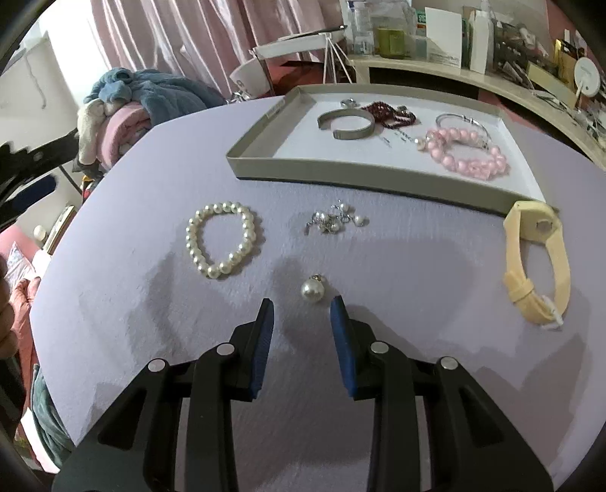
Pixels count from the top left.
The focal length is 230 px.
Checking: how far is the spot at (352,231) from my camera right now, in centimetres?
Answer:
15.7 cm.
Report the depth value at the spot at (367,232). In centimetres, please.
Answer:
15.3 cm.
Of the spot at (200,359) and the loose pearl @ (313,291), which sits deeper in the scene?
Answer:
The loose pearl @ (313,291).
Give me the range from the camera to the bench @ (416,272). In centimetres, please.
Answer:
13.0 cm.
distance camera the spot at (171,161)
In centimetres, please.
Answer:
29.7 cm.
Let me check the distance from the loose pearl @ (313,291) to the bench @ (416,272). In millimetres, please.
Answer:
64 mm.
